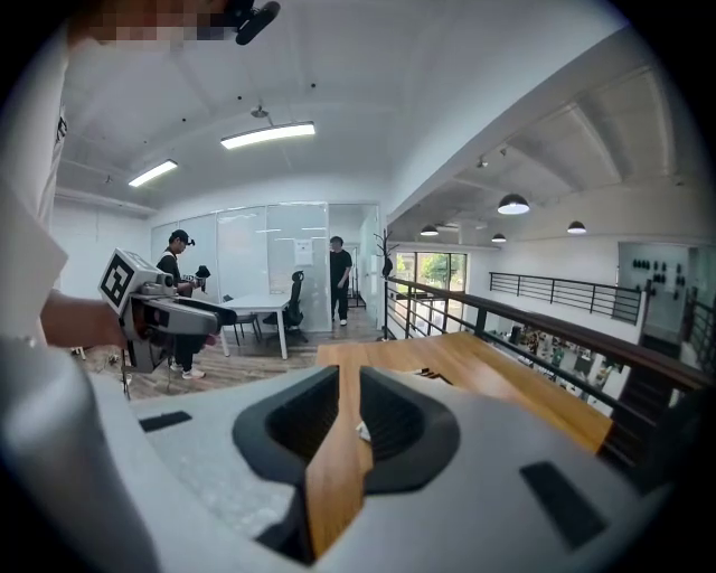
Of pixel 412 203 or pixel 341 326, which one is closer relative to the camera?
pixel 412 203

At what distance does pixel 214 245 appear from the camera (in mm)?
2758

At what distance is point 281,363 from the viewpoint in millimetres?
2065

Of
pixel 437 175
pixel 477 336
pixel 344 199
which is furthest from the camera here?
pixel 344 199

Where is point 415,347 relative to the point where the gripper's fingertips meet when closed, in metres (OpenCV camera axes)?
(0.369, 0.295, 0.769)

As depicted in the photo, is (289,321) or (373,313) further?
(373,313)

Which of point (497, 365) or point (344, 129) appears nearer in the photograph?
point (497, 365)

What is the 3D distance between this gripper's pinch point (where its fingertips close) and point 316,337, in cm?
295.2

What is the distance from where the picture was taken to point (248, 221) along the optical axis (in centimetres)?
278.5

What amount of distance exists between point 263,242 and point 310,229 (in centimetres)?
89.7

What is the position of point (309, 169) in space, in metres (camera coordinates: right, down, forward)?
(-0.770, -2.165, 2.765)

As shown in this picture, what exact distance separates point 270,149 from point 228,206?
139.1cm

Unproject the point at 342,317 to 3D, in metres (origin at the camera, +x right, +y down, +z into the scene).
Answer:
(-0.156, 0.654, 3.380)

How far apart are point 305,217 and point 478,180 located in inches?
179.40

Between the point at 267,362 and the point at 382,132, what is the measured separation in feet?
13.259

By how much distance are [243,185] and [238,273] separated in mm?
1750

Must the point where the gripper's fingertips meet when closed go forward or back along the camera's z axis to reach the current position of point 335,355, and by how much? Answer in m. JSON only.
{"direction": "forward", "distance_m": 0.744}

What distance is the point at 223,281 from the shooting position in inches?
111.45

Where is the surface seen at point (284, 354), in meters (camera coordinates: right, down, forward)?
(-0.913, 0.961, 2.167)

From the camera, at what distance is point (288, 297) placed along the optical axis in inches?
103.67

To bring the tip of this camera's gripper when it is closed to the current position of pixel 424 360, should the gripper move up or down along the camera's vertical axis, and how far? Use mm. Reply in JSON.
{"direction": "down", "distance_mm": 315}

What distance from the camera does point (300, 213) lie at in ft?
9.328

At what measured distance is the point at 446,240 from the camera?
5822 mm

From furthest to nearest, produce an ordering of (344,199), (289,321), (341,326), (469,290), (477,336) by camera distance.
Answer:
(469,290) → (341,326) → (344,199) → (289,321) → (477,336)

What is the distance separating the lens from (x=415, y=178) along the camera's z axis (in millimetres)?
1759

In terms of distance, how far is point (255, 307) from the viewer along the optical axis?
202.2 cm

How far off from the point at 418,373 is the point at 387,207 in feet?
9.500
